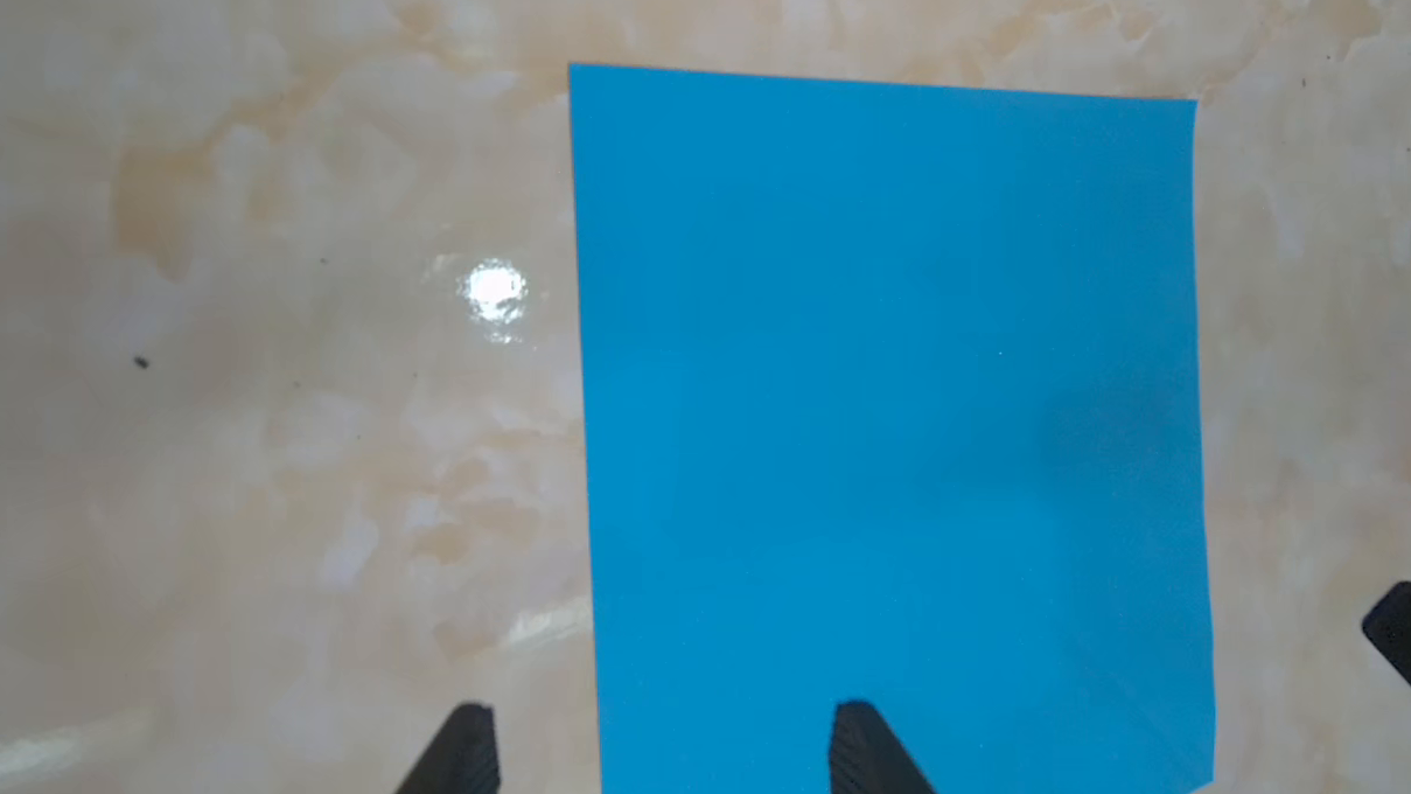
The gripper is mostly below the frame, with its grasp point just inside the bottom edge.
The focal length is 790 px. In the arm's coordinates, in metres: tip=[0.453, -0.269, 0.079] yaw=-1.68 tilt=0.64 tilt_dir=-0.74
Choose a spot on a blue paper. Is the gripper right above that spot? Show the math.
Blue paper: at (885, 277)
Where the gripper would land: (538, 590)
Gap right in the picture ~ 0.084 m
Gap up in the picture ~ 0.060 m
Picture right, in the arm's axes = (cos(yaw), sin(yaw)) = (cos(-1.68), sin(-1.68)) = (-0.109, -0.994)
Picture up, in the arm's axes = (-sin(yaw), cos(yaw)) = (0.994, -0.109)
Move = gap right * picture right + gap up * picture up = 0.084 * (-0.109, -0.994) + 0.060 * (0.994, -0.109) = (0.050, -0.090) m
Target = tip + move = (0.453, -0.269) + (0.050, -0.090) = (0.503, -0.359) m
Distance to move = sqrt(0.050**2 + (-0.090)**2) = 0.103 m
Lined up (within 0.02 m)? 0.103 >= 0.02, so no
